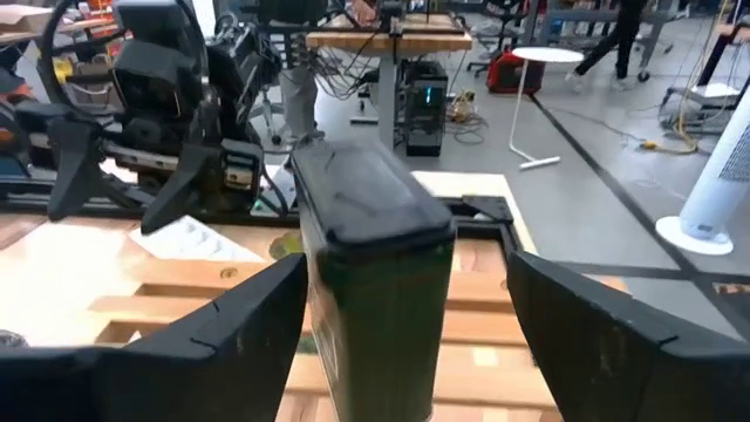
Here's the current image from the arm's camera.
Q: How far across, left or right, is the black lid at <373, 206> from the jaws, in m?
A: Left: 0.010 meters.
